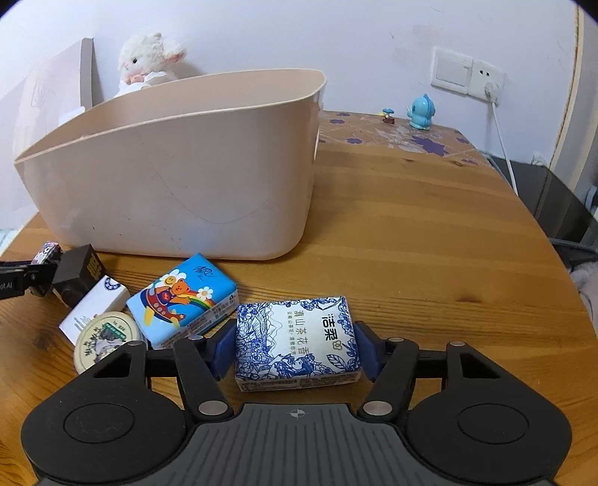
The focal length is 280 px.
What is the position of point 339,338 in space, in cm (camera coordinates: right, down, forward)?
(1.9, 3.6, 12.6)

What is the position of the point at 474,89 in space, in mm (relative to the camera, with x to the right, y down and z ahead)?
(372, -365, 418)

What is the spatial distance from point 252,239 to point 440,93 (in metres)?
0.540

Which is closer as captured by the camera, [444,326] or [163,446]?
[163,446]

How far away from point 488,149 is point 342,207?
0.520 metres

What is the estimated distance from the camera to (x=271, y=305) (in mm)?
139

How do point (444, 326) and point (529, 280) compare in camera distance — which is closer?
point (444, 326)

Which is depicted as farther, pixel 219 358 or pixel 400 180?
pixel 400 180

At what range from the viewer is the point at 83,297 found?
0.556 ft

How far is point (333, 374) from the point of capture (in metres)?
0.115

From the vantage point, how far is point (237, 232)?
179 millimetres

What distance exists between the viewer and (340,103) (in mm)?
508

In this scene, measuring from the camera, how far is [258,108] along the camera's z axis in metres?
0.117

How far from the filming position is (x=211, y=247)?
0.191 m

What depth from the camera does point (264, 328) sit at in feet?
0.426

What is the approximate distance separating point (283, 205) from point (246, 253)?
1.84 inches

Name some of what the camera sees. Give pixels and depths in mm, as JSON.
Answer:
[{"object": "round tin", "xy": [105, 337], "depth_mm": 139}, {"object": "wooden table", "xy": [430, 232], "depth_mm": 238}, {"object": "beige bin", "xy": [179, 176], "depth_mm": 144}, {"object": "black adapter", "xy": [77, 275], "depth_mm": 162}, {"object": "cartoon tissue pack", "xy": [183, 301], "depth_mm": 159}, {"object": "blue-and-white tissue pack", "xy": [297, 342], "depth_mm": 125}]

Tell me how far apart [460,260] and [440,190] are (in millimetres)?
121
